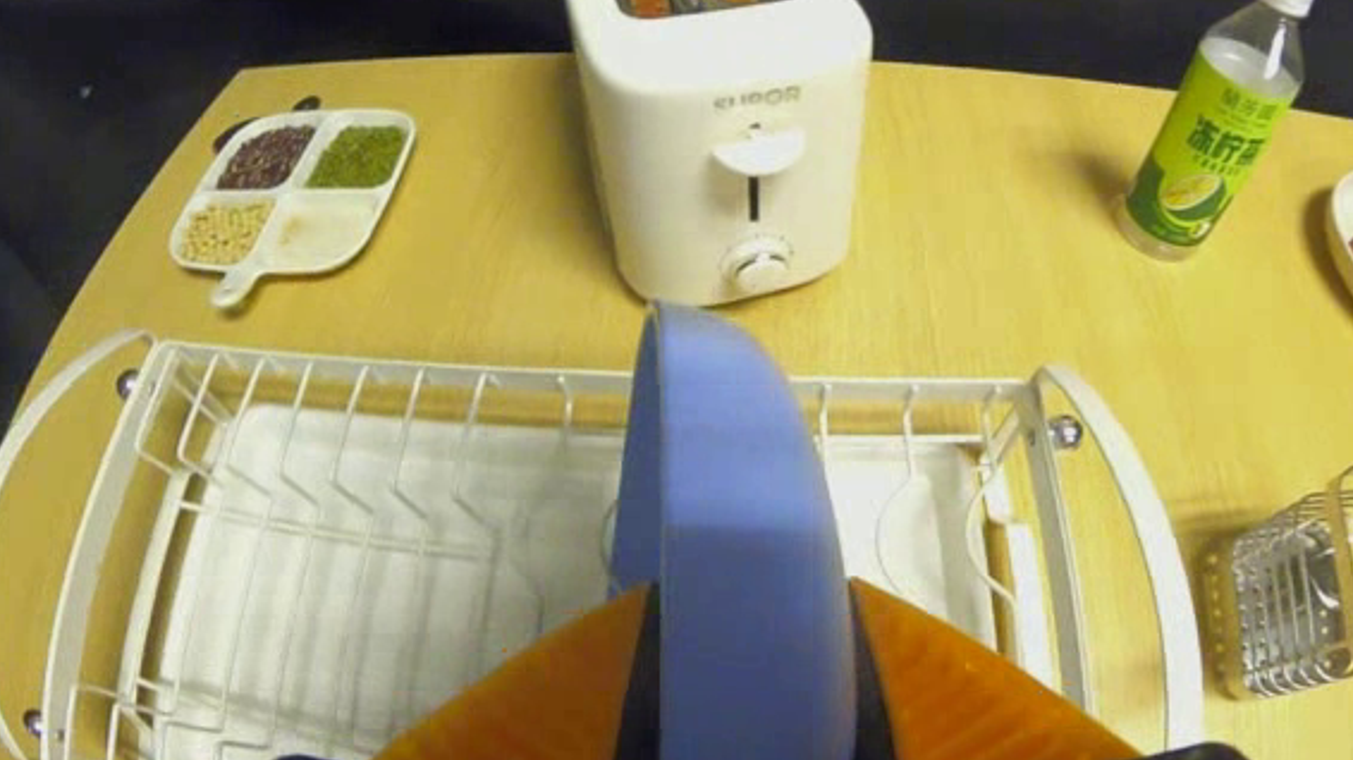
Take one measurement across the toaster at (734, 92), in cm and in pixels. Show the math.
Actual size: about 11.4 cm
Opposite edges: (586, 117), (866, 70)
Size in the image = sqrt((866 - 586)^2 + (117 - 70)^2) = 284 px
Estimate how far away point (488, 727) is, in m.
0.087
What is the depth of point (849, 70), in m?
0.298
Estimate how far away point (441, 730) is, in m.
0.085
